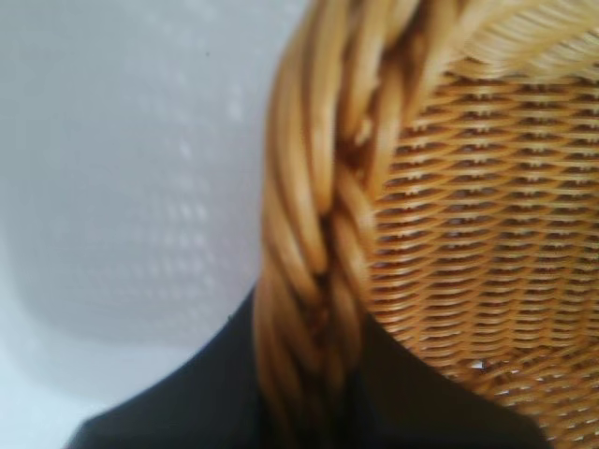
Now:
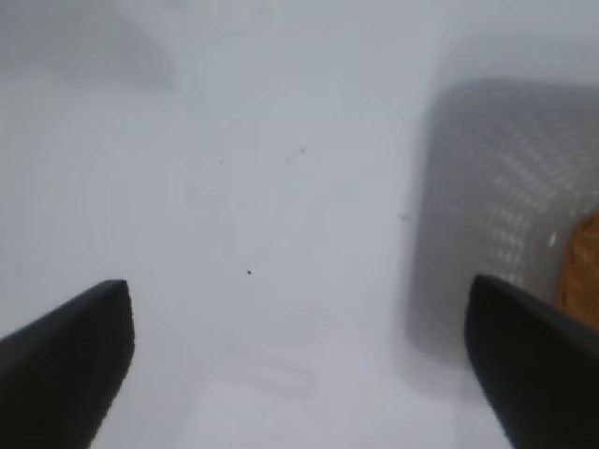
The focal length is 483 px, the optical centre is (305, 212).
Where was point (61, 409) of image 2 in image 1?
on the gripper
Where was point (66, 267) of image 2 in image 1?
out of view
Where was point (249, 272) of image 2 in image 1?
out of view
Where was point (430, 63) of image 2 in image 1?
out of view
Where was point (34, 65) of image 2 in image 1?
out of view
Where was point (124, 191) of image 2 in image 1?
out of view
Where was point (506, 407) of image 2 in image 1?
on the gripper
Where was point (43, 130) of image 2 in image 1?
out of view
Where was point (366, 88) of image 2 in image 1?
out of view
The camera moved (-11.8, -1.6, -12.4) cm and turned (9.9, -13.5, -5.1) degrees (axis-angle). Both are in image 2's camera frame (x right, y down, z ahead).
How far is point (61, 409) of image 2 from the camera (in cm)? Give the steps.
In image 1: it moves with the camera, so can't triangulate
Estimated depth ≈ 9.1 cm
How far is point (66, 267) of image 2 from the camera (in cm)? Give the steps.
In image 1: out of view, so can't triangulate
Estimated depth ≈ 27.3 cm
